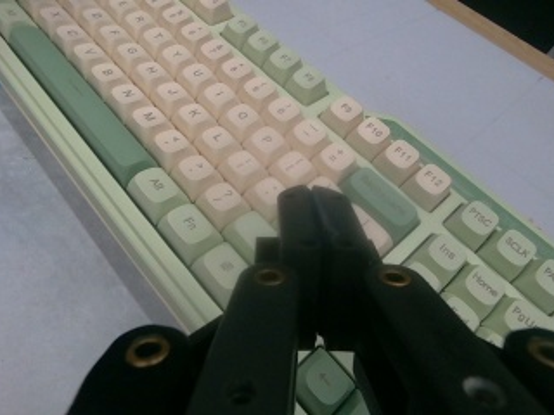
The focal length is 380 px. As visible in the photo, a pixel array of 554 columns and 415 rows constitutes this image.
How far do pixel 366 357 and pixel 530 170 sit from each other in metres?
0.251

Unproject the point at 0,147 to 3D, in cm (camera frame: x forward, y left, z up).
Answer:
(18.6, 13.7, 3.0)

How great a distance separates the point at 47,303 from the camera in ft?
0.491

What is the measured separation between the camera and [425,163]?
189 mm

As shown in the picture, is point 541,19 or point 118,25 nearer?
point 118,25

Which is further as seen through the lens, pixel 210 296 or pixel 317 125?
pixel 317 125

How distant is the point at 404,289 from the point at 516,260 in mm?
120

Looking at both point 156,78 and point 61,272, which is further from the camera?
point 156,78

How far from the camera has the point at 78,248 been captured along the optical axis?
0.165m

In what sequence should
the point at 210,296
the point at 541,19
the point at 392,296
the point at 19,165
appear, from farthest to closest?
the point at 541,19 → the point at 19,165 → the point at 210,296 → the point at 392,296

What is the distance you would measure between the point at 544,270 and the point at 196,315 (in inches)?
5.70

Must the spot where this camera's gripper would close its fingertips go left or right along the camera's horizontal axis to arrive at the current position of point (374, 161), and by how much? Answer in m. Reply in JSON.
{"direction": "right", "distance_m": 0.040}

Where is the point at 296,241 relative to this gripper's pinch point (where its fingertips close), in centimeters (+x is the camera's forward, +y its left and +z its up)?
(-3.1, 0.5, -0.1)

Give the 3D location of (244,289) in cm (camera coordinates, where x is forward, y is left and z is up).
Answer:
(6.9, 0.6, -1.5)

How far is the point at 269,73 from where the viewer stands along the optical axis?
0.212 m

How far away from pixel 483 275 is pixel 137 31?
0.217 m

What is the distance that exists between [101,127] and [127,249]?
0.058 metres

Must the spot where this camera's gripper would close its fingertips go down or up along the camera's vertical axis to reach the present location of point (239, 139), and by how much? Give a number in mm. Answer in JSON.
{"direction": "up", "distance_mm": 40}

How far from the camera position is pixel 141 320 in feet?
0.502

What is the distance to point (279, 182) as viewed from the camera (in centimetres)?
16.9

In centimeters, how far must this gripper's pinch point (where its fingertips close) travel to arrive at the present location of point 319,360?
4.9

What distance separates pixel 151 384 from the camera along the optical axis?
0.054 meters

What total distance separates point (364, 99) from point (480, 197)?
11.7 centimetres

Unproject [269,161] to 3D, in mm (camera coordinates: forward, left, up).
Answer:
(178, 4, 22)

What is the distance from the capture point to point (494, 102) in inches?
11.74

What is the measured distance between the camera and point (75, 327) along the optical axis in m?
0.147

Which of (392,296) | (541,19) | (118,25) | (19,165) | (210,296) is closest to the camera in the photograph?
(392,296)
